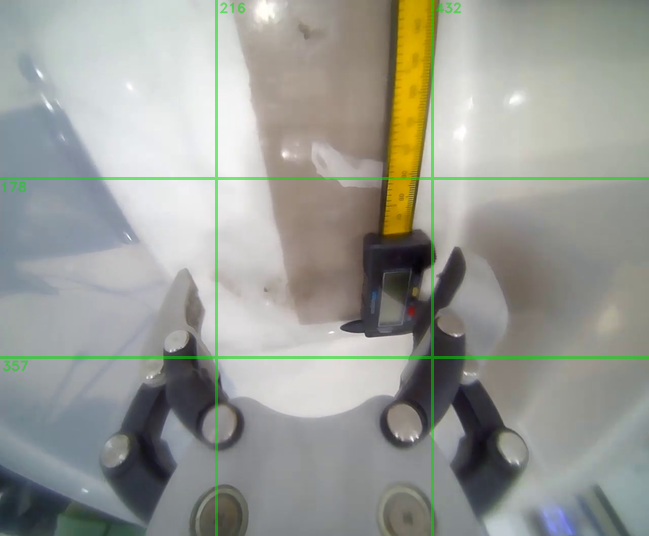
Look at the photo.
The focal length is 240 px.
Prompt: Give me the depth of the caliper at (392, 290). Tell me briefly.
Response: Somewhere near 0.128 m.

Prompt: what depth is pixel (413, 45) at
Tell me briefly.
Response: Its depth is about 0.080 m.

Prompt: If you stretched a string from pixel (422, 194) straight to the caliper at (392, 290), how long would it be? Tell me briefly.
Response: ~0.051 m

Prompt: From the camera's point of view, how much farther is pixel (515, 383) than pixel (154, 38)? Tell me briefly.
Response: Around 0.093 m deeper.

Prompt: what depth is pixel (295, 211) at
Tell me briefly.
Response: About 0.122 m.

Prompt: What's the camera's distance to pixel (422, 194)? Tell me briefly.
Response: 0.115 m from the camera.

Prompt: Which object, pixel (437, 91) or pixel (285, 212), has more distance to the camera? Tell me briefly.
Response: Probably pixel (285, 212).

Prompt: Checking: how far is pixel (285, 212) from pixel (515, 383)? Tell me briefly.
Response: Estimated: 0.214 m.

